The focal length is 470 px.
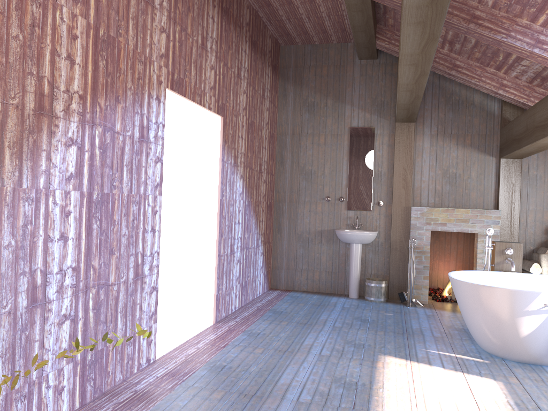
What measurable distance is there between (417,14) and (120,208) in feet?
7.46

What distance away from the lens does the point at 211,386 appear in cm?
323

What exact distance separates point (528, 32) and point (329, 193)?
333 centimetres

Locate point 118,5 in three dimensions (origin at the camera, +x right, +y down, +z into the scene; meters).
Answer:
(-1.01, -1.30, 3.07)

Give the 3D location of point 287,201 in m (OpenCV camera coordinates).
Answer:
(0.20, -0.06, 7.06)

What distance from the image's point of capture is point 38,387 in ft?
8.23

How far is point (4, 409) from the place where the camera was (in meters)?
2.29

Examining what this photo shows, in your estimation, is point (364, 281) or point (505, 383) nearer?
point (505, 383)

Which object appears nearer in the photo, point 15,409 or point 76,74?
point 15,409

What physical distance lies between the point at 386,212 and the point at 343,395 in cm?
389

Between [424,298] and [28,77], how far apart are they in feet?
18.1

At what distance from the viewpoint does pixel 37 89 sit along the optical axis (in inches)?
95.3

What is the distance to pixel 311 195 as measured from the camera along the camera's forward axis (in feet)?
22.9

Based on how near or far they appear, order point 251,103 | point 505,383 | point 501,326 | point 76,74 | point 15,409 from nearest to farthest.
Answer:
point 15,409 < point 76,74 < point 505,383 < point 501,326 < point 251,103

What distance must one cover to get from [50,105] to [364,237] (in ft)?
15.2

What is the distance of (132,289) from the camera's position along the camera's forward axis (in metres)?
3.37

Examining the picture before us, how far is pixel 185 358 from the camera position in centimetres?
381

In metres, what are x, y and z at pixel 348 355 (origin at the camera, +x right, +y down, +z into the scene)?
(0.63, 1.27, 4.03)

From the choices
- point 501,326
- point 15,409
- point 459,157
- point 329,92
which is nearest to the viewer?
point 15,409

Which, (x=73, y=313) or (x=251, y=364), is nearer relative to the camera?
(x=73, y=313)

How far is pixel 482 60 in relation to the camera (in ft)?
18.4

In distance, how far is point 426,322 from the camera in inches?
210

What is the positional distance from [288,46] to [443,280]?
173 inches
